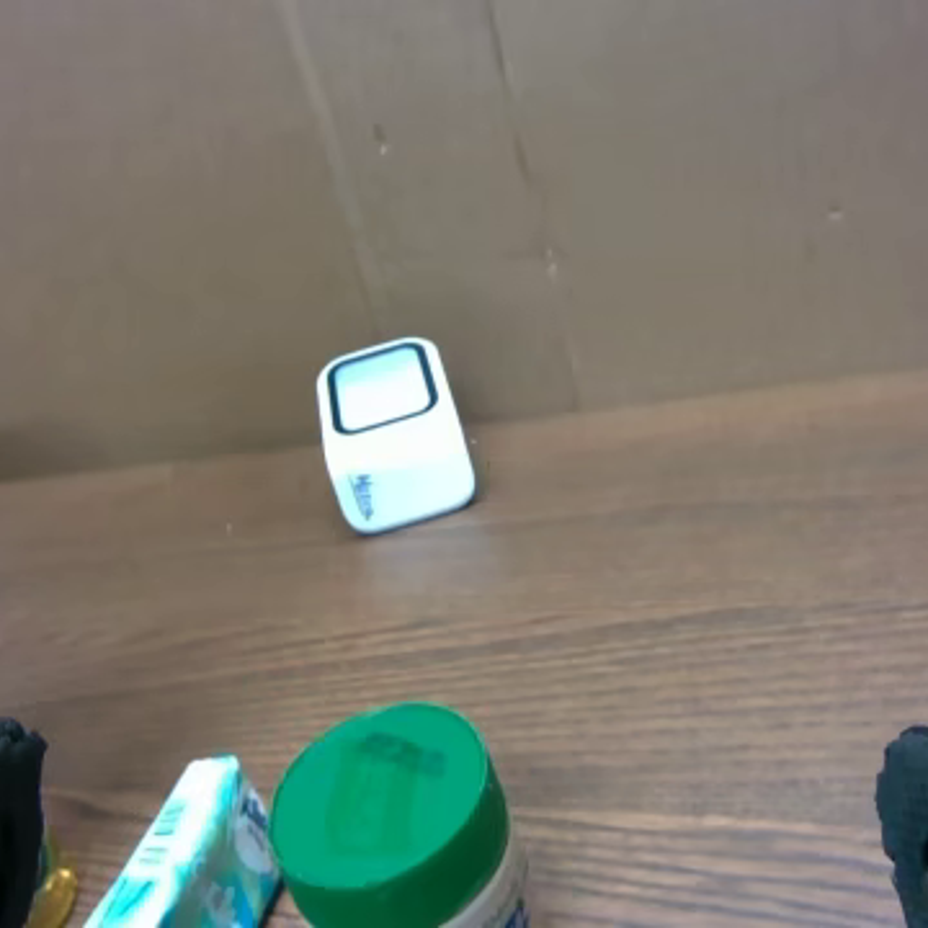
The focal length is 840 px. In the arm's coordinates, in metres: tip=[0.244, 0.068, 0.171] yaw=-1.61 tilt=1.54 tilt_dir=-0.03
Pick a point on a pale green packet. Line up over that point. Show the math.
Pale green packet: at (199, 872)
Spot straight below the gripper: below the picture
Offset right in the picture ≈ -0.134 m
Offset up in the picture ≈ 0.116 m
Picture right, in the arm's axes = (cos(yaw), sin(yaw)) = (cos(-1.61), sin(-1.61)) = (-0.039, -0.999)
Picture up, in the arm's axes = (-sin(yaw), cos(yaw)) = (0.999, -0.039)
Move = offset right · picture right + offset up · picture up = -0.134 · (-0.039, -0.999) + 0.116 · (0.999, -0.039) = (0.121, 0.129) m
New position = tip + move = (0.244, 0.068) + (0.121, 0.129) = (0.365, 0.197) m
Distance to move = √(0.121² + 0.129²) = 0.177 m
Already lined up (within 0.02 m)? 0.177 ≥ 0.02, so no
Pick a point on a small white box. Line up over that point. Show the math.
Small white box: at (395, 439)
Spot straight below the gripper: below the picture
Offset right in the picture ≈ -0.093 m
Offset up in the picture ≈ 0.414 m
Picture right, in the arm's axes = (cos(yaw), sin(yaw)) = (cos(-1.61), sin(-1.61)) = (-0.039, -0.999)
Picture up, in the arm's axes = (-sin(yaw), cos(yaw)) = (0.999, -0.039)
Move = offset right · picture right + offset up · picture up = -0.093 · (-0.039, -0.999) + 0.414 · (0.999, -0.039) = (0.417, 0.077) m
New position = tip + move = (0.244, 0.068) + (0.417, 0.077) = (0.661, 0.145) m
Distance to move = √(0.417² + 0.077²) = 0.424 m
Already lined up (within 0.02 m)? 0.424 ≥ 0.02, so no
